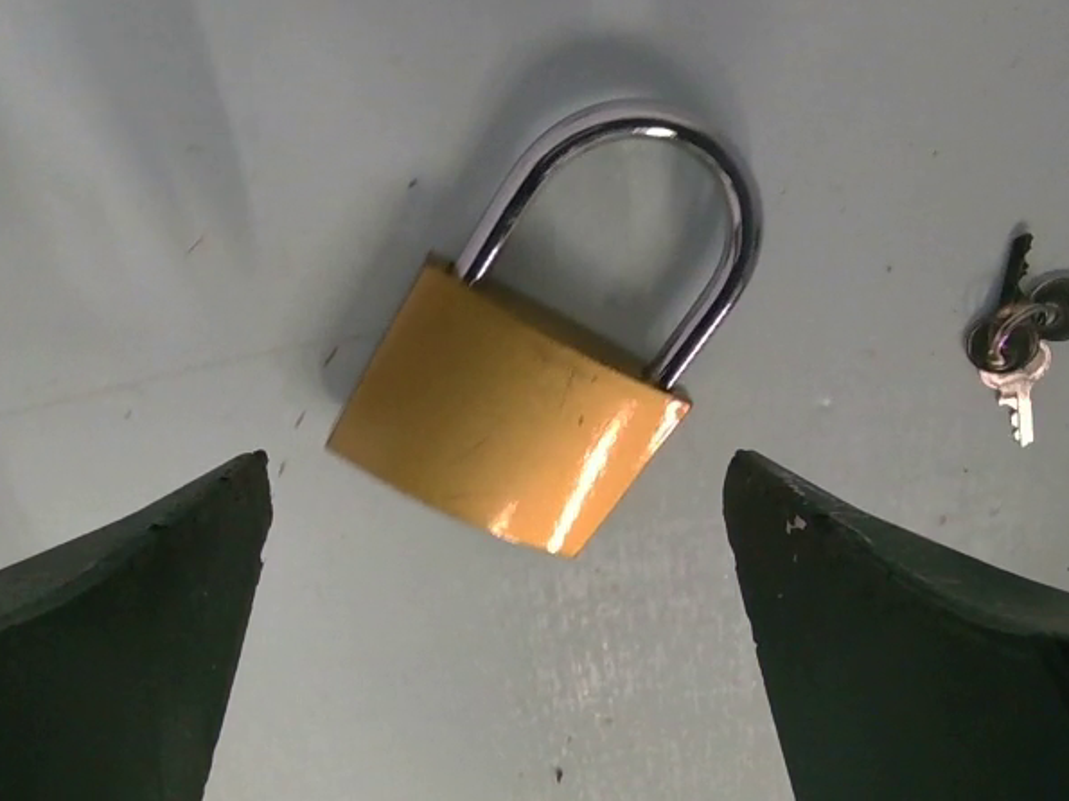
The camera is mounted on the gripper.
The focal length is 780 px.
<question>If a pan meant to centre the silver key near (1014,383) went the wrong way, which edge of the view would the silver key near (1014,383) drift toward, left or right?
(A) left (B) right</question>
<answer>B</answer>
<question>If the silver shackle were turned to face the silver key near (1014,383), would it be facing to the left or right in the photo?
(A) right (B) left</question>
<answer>A</answer>
